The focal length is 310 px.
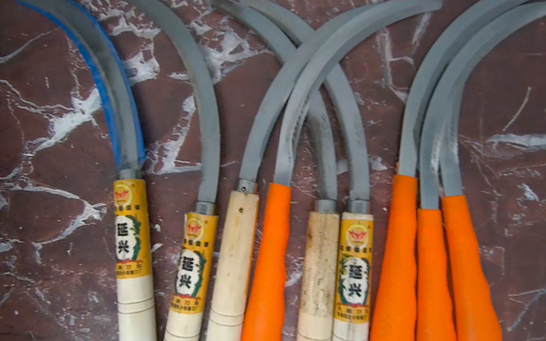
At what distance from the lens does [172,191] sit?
0.768 ft

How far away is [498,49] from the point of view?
9.24 inches

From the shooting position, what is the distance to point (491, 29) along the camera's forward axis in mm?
232

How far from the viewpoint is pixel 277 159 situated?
0.23 meters

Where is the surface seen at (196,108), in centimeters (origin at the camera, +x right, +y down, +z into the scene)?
(-5.7, -4.2, 23.9)

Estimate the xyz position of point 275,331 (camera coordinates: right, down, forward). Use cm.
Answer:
(0.2, 10.4, 20.9)

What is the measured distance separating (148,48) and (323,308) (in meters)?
0.21

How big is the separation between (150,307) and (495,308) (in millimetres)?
244

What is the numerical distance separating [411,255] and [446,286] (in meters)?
0.03

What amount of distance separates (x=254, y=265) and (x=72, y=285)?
0.454 ft

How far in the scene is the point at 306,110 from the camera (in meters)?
0.23

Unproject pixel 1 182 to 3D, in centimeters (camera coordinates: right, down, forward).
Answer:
(-20.7, 0.9, 23.6)

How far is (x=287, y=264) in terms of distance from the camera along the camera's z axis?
228 mm

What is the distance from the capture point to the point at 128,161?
224 millimetres

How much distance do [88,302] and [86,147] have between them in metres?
0.11

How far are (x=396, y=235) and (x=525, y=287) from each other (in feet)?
0.33

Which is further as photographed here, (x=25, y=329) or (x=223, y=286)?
(x=25, y=329)

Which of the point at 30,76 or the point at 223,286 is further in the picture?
the point at 30,76

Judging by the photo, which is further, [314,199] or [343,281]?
[314,199]

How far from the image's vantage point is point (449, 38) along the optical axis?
0.765ft

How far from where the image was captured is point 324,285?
204 millimetres
